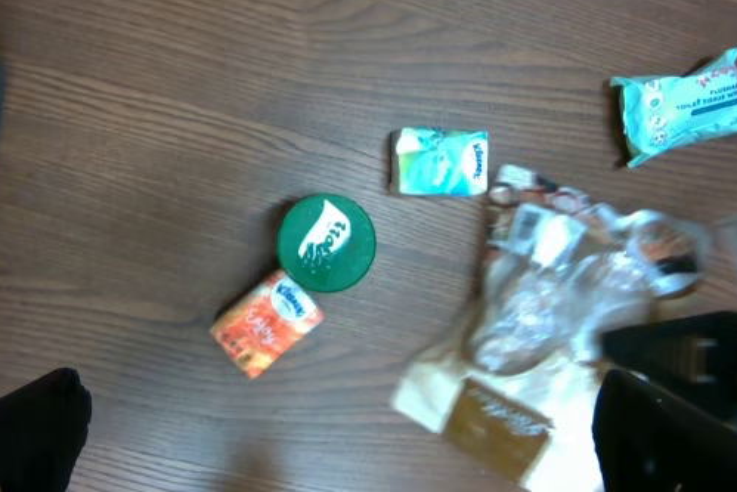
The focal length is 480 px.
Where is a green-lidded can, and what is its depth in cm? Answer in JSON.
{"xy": [327, 241], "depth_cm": 30.7}
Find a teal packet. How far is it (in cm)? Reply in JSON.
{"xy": [681, 110], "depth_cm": 39.0}
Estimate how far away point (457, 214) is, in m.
0.405
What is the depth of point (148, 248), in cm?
38.0
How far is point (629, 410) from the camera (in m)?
0.077
